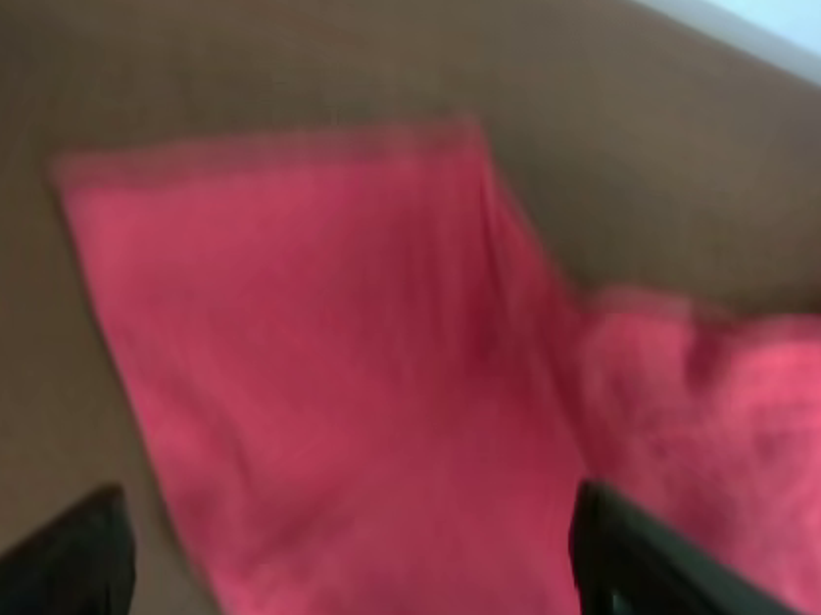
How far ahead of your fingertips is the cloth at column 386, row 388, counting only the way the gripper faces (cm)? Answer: 15.5 centimetres
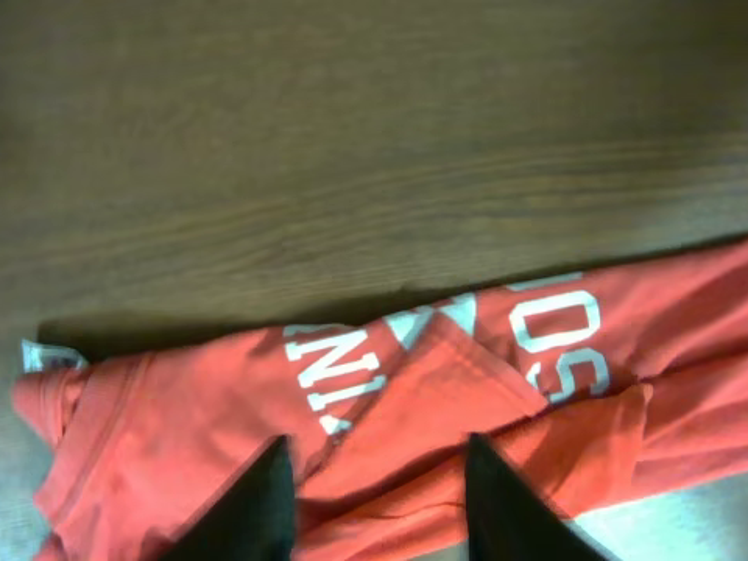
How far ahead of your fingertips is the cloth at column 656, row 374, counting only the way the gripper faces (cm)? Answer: 17.1 centimetres
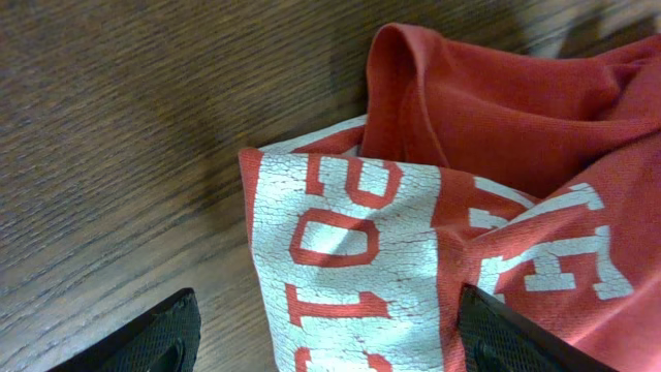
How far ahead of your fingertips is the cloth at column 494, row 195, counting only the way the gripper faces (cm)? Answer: 2.6 centimetres
